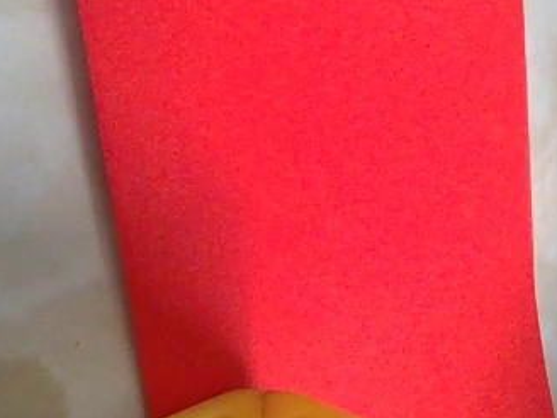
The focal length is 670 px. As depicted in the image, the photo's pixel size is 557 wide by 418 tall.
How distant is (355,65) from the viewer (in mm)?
99

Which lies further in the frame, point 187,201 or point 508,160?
point 508,160

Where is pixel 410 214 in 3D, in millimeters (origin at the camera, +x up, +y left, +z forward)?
(-1, -22, 113)

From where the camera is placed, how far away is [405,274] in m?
0.11

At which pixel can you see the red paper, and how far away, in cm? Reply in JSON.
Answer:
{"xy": [303, 75], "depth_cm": 9.3}

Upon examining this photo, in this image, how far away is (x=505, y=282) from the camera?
13.9 centimetres

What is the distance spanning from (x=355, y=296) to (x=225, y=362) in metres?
0.03

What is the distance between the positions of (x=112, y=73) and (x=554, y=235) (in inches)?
4.68

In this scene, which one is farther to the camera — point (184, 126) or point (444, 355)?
point (444, 355)

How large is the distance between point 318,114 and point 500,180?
5.3 cm

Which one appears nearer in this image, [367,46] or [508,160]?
[367,46]

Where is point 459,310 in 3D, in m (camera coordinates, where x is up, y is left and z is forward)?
(-0.019, -0.034, 0.128)

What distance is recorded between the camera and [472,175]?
12.5 cm

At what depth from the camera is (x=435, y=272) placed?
0.395 feet

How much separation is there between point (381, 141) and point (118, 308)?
0.161ft

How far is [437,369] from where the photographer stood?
0.12m

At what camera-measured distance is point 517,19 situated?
0.13 meters

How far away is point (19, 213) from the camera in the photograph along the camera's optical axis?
0.07 metres
